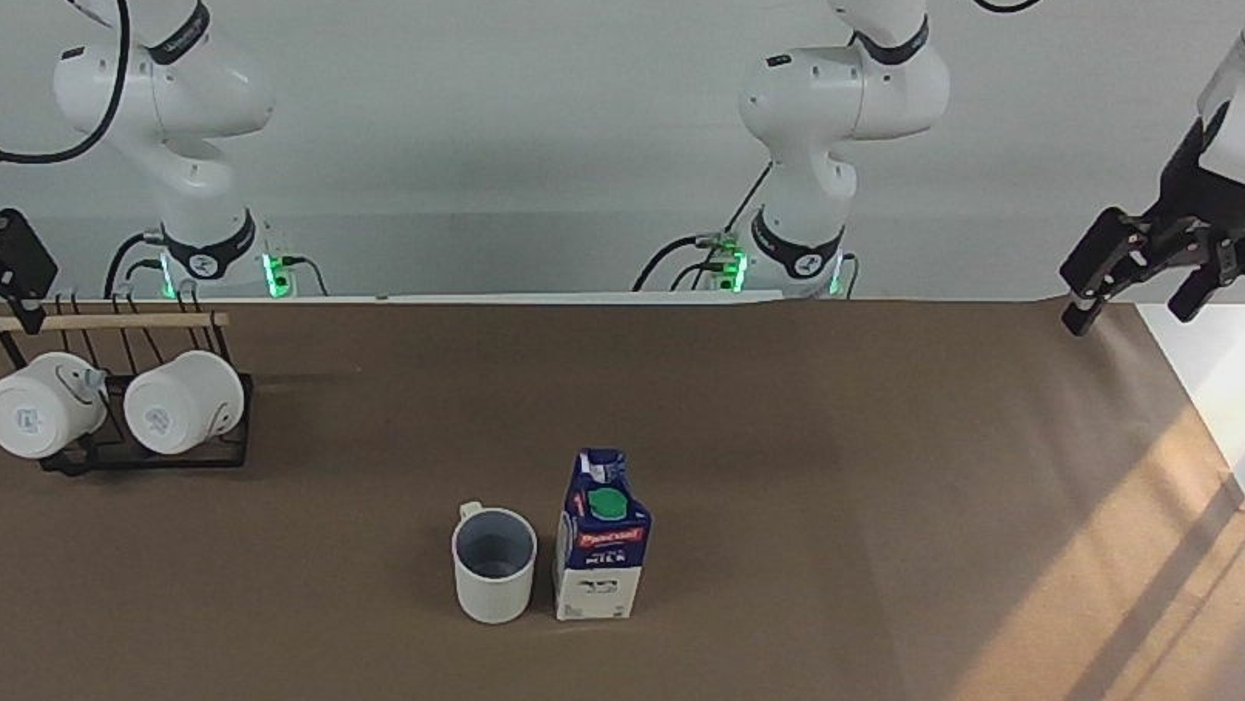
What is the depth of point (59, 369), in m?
0.98
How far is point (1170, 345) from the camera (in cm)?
123.1
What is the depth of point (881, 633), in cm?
97.2
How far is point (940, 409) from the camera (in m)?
1.15
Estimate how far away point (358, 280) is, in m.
2.03
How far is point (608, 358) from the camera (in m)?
1.20
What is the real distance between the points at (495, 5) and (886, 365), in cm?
88.7
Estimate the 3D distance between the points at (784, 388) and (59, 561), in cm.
85.8
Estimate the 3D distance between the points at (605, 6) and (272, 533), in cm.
107.3
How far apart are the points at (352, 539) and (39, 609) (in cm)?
32.4
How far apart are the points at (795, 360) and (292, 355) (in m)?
0.63
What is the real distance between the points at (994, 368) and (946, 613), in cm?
37.9
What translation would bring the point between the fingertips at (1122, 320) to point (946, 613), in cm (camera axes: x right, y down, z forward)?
-1.2, 26.0, 26.6
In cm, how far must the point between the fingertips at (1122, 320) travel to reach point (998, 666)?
38.6
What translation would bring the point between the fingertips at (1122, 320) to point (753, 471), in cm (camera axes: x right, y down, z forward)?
-18.6, 11.0, 37.6
